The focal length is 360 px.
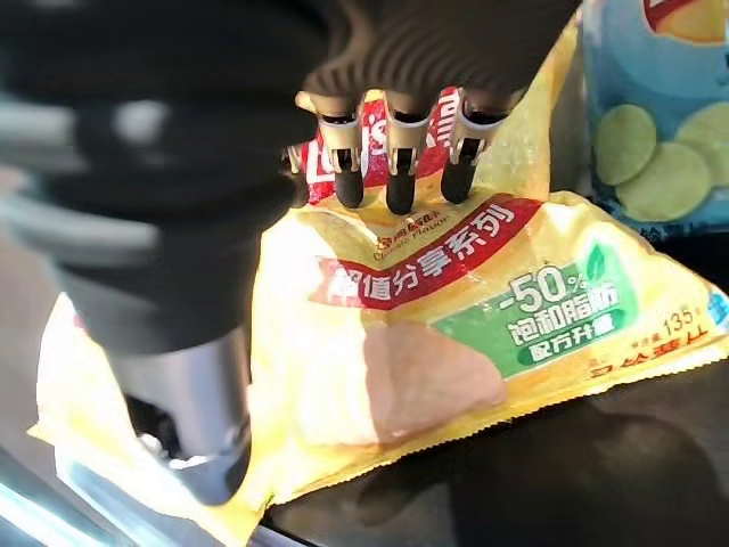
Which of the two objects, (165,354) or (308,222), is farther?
(308,222)

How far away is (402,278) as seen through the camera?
147mm

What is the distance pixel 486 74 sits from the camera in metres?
0.08

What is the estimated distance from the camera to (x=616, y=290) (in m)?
0.12

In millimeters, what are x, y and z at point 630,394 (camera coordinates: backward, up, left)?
(-131, -38, -103)

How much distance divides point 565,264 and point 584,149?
0.12 metres

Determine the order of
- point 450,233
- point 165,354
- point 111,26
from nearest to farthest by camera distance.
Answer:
1. point 111,26
2. point 165,354
3. point 450,233

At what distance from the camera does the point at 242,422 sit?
0.271ft

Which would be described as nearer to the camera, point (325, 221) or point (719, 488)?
point (719, 488)

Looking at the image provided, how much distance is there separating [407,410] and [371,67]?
11.2 cm

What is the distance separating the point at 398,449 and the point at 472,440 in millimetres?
31

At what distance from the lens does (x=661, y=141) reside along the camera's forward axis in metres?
0.17

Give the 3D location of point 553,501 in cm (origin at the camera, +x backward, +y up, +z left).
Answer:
(-11.8, -6.9, -6.7)

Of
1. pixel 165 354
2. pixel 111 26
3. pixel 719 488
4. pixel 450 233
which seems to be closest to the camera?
pixel 111 26

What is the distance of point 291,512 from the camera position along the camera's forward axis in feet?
0.52

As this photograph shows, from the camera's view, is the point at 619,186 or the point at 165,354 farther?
the point at 619,186

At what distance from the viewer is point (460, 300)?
135 mm

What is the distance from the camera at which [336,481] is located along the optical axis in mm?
152

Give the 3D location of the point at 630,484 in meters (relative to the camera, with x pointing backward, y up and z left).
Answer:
(-0.111, -0.060, -0.088)

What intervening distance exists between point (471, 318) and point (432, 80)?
84 mm

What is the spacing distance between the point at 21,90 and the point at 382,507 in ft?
0.52

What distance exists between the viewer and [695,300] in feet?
0.40

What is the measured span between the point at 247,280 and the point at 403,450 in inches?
4.14
